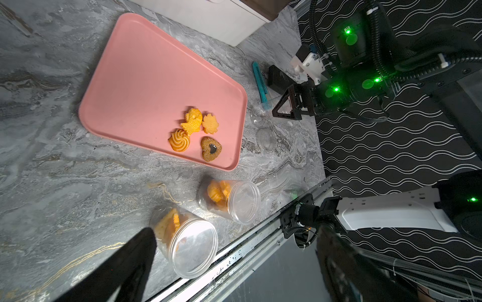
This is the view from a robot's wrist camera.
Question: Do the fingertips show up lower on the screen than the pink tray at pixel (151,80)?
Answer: yes

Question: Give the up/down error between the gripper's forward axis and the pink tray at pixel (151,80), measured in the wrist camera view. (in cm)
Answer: up: 4.4 cm

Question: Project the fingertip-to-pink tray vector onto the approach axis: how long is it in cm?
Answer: 26.7 cm

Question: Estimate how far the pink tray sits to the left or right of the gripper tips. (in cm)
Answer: left: 15.9 cm

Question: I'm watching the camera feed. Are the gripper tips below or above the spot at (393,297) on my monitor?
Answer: above

